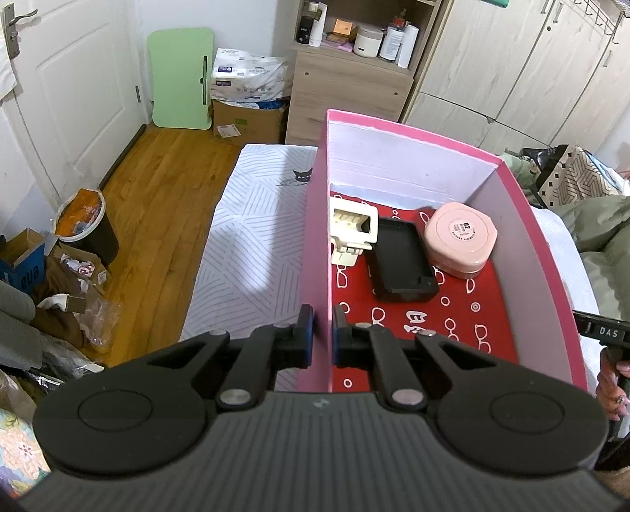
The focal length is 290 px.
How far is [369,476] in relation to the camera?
0.127 feet

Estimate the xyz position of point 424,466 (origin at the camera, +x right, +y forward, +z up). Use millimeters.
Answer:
(19, 40, -40)

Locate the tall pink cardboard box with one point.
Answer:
[317, 236]

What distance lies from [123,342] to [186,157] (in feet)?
3.095

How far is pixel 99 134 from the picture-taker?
3.381ft

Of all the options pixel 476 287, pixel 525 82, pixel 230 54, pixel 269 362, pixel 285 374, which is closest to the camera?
pixel 269 362

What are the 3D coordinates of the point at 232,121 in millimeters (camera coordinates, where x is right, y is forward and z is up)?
(-411, 1300, 597)

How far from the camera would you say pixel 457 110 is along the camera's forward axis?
3.388ft

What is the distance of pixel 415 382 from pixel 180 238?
1186 mm

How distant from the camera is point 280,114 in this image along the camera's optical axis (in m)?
1.242

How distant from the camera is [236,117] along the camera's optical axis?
127.6 cm

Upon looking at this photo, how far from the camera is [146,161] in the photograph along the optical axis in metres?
1.303

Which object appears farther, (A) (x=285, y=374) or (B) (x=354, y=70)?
(B) (x=354, y=70)

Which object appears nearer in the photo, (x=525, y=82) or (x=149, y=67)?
(x=525, y=82)

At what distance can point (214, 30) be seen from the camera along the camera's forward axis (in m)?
1.109

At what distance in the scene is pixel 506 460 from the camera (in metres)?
0.035

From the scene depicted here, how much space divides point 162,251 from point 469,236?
3.601 ft

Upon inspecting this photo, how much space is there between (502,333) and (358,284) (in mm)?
155
